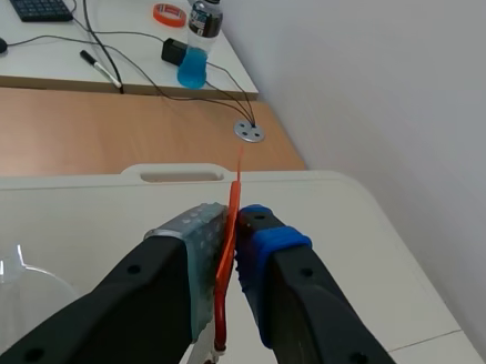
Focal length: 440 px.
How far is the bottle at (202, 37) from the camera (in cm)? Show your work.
Real size ~ 5.9 cm
Edges: (188, 34), (214, 41)
Size in pixels = sqrt((214 - 188)**2 + (41 - 34)**2) = 27 px
Depth = focal length * real size / size in pixels = 440 * 5.9 / 27 = 96.1 cm
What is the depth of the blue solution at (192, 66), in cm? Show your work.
Real size ~ 9.3 cm
Edges: (191, 88), (193, 47)
Size in pixels = sqrt((193 - 191)**2 + (88 - 47)**2) = 41 px
Depth = focal length * real size / size in pixels = 440 * 9.3 / 41 = 99.8 cm
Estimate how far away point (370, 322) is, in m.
0.479
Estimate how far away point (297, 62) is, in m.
0.993
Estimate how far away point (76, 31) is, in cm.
101.8
